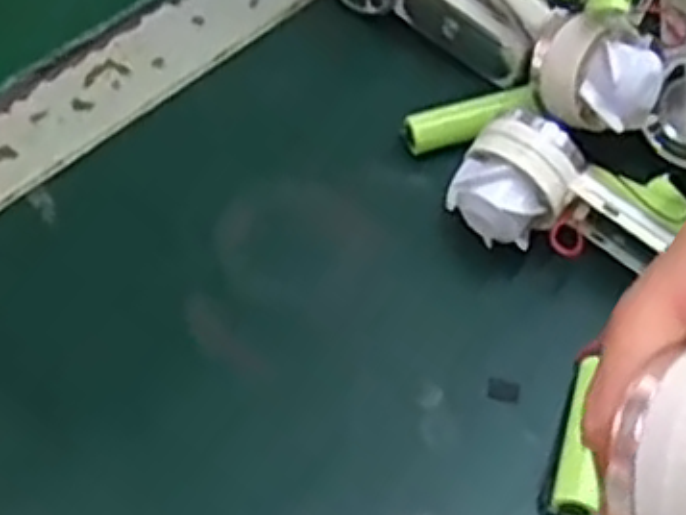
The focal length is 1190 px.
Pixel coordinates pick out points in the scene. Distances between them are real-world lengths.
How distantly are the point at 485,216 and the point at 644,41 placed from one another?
0.084 metres

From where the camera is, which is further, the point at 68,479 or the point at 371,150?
the point at 371,150

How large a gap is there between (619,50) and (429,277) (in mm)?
100

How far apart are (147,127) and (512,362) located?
0.521 feet

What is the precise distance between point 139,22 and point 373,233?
137 mm

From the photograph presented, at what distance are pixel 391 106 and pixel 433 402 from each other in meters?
0.121

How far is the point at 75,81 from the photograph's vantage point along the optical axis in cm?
45.6

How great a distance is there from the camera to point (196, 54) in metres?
0.466

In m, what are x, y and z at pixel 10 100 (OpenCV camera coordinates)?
(-0.123, -0.059, 0.457)

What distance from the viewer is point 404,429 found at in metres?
0.370

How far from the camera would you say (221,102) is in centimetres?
44.3

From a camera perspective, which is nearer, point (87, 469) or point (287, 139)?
point (87, 469)

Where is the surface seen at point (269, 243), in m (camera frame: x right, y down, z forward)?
(-0.024, -0.005, 0.408)

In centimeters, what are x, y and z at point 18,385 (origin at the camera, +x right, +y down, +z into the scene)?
(-9.8, 3.9, 37.9)

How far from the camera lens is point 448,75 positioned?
0.453 metres

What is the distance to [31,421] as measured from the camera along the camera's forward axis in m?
0.373

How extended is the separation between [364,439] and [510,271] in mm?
79

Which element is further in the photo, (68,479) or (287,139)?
(287,139)

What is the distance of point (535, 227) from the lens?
402 mm

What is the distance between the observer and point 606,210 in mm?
384

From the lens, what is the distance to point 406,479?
361mm
